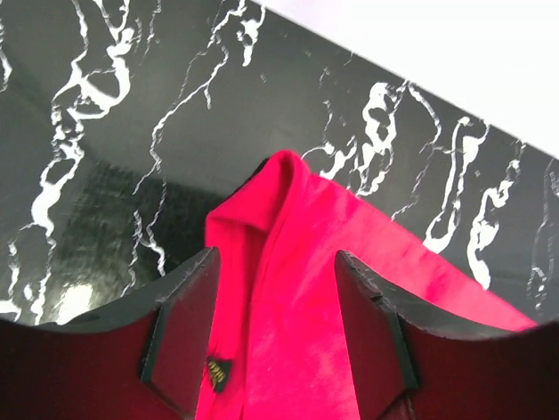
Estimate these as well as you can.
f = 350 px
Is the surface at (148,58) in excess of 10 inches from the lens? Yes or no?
no
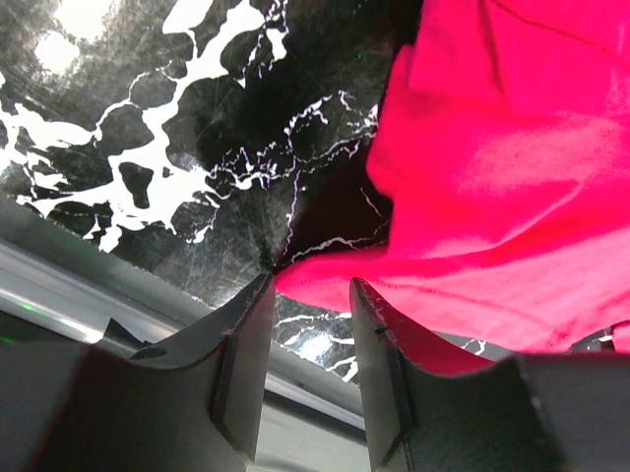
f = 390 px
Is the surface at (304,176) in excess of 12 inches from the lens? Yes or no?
no
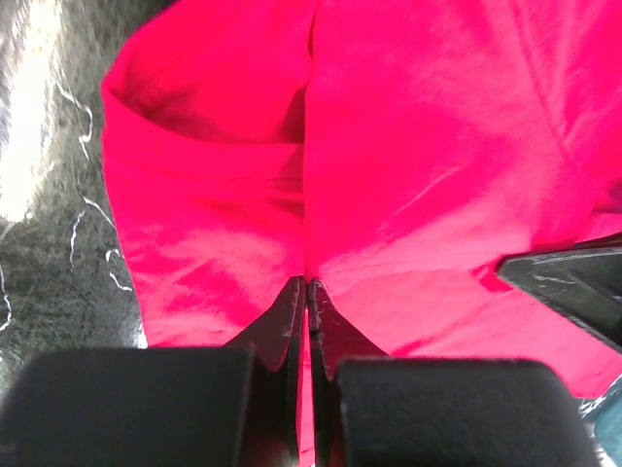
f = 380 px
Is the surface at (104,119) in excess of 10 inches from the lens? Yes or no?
no
